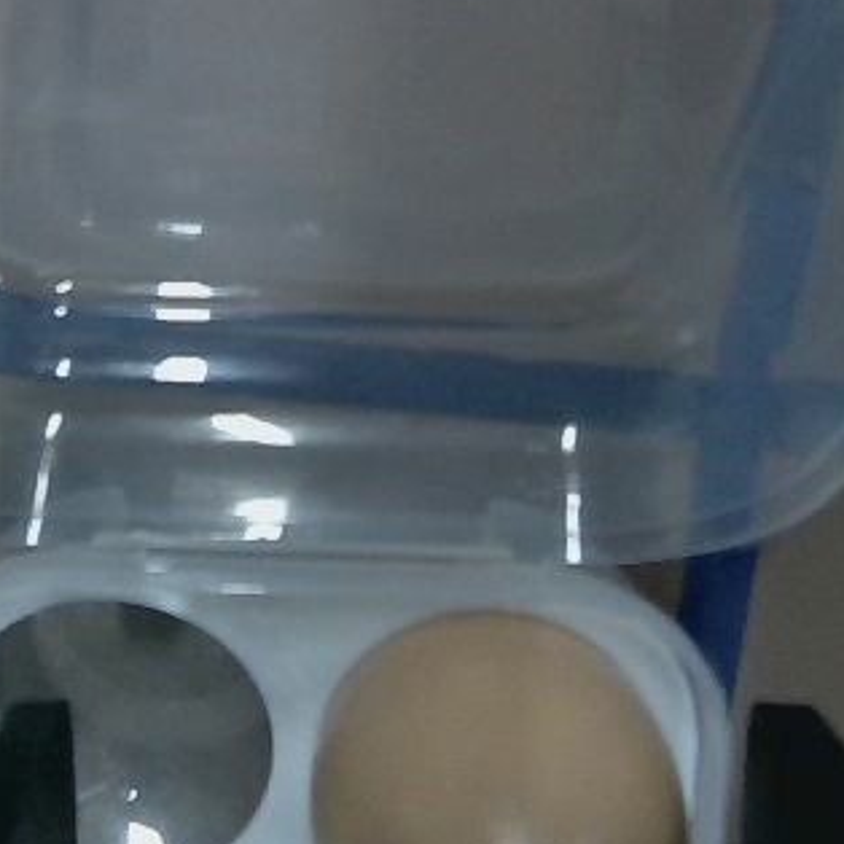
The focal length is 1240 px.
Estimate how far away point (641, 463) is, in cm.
17.5
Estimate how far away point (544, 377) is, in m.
0.173
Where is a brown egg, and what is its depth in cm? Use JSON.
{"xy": [498, 815], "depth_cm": 12.8}
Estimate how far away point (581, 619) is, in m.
0.148
